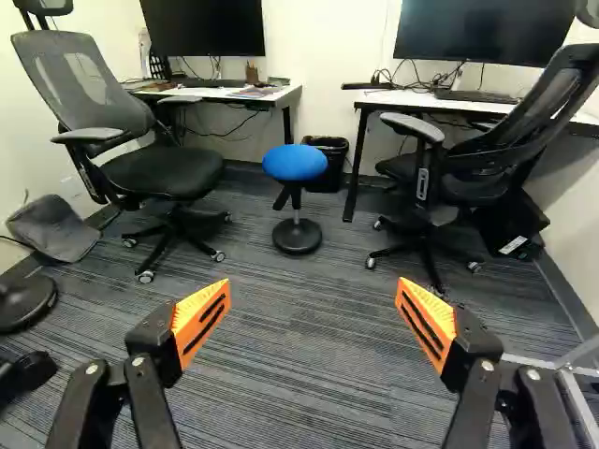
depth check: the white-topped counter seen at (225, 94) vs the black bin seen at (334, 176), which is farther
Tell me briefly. The black bin.
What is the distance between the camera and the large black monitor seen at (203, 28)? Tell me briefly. I'd estimate 137 cm.
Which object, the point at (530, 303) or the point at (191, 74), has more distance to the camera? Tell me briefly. I'd go with the point at (191, 74).
